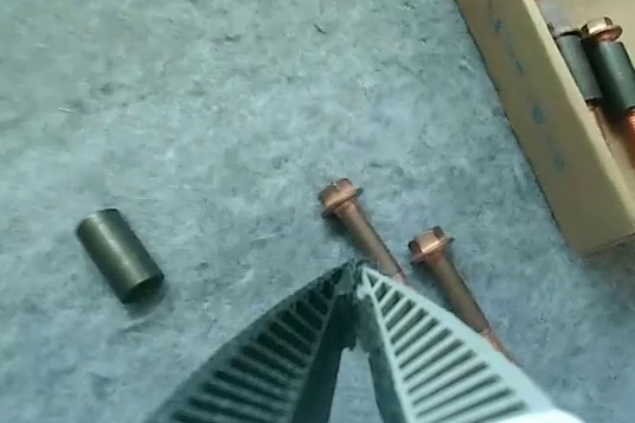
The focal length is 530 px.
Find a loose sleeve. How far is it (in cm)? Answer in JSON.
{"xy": [120, 257], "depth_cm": 20.0}
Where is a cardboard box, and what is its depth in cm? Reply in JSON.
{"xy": [533, 116], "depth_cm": 22.9}
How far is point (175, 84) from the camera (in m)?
0.242
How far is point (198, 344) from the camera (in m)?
0.207
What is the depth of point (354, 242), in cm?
22.6
